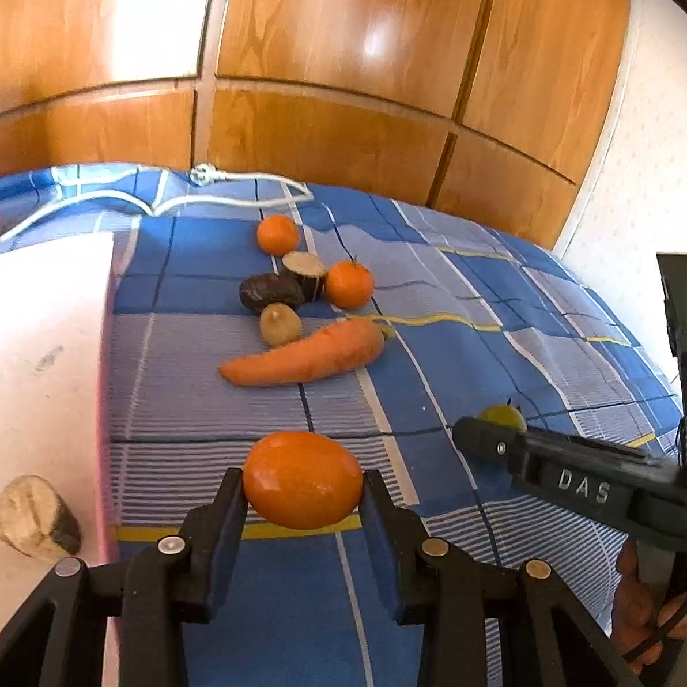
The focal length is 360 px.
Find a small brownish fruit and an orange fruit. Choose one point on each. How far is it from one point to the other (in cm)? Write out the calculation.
Small brownish fruit: at (280, 324), depth ≈ 20.8 cm
Orange fruit: at (303, 480), depth ≈ 10.1 cm
Difference in the image plane ≈ 6.5 cm
Depth difference = 20.8 − 10.1 = 10.7 cm
Distance = √(difference in the image plane² + depth difference²) = √(6.5² + 10.7²) = 12.5 cm
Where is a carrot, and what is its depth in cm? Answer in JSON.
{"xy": [305, 355], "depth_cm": 19.2}
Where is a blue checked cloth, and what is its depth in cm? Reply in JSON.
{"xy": [449, 306], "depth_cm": 29.6}
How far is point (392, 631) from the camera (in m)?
0.113
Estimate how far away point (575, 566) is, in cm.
13.5
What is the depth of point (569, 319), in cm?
35.4
